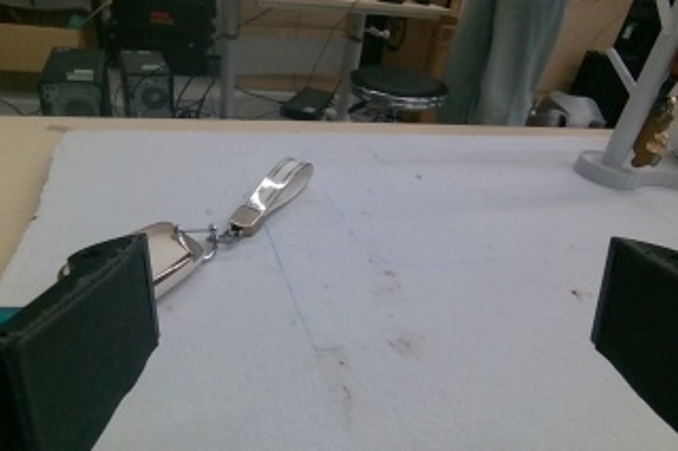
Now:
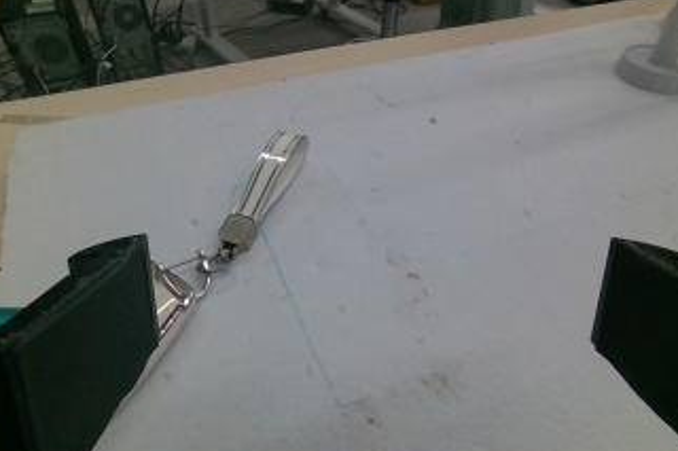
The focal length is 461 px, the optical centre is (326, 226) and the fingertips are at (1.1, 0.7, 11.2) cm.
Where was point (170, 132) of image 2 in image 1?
[195, 151]
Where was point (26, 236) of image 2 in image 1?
[62, 199]
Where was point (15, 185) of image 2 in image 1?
[58, 165]
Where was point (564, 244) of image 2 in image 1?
[520, 271]
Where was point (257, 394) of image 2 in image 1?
[245, 331]
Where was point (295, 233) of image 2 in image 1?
[293, 231]
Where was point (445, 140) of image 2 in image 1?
[428, 191]
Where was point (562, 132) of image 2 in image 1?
[525, 199]
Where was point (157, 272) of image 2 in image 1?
[175, 232]
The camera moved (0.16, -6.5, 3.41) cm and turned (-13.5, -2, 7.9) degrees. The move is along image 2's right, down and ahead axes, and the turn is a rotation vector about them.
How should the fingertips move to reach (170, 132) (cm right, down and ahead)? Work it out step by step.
Same point in image 1: (195, 151)
Lens distortion: small
Without the rotation = (195, 151) rotated by (13.5, 2, -7.9) degrees = (187, 54)
Parallax in y = 54 - 132 = -78 px
Pixels from centre = 54 - 226 = -172 px
Depth = (focal length * move down - pixels from centre * move ahead) / parallax = (461 * (-6.5) - (-172) * 3.41) / (-78) = (-2996.5 - (-586.52)) / (-78) = -2409.98 / (-78) = 30.9 cm
Right of the camera = (x - centre x) * depth / focal length = (170 - 326) * 30.9 / 461 = -10.5 cm
Down from the camera = (y - centre y) * depth / focal length = (132 - 226) * 30.9 / 461 = -6.3 cm
Offset = (right, down, depth) - fingertips = (-10.5, -6.3, 30.9) - (1.1, 0.7, 11.2) = (-11.6, -7.0, 19.7) cm
Between the fingers? no
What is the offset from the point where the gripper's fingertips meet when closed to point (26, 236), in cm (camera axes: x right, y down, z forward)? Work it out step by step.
Same point in image 1: (62, 199)
Lens distortion: small
Without the rotation = (62, 199) rotated by (13.5, 2, -7.9) degrees = (66, 125)
Parallax in y = 125 - 236 = -111 px
Pixels from centre = 125 - 226 = -101 px
Depth = (focal length * move down - pixels from centre * move ahead) / parallax = (461 * (-6.5) - (-101) * 3.41) / (-111) = (-2996.5 - (-344.41)) / (-111) = -2652.09 / (-111) = 23.9 cm
Right of the camera ≈ -15.7 cm
Down from the camera ≈ 0.5 cm
Offset = (right, down, depth) - fingertips = (-15.7, 0.5, 23.9) - (1.1, 0.7, 11.2) = (-16.8, -0.2, 12.7) cm
Between the fingers? no
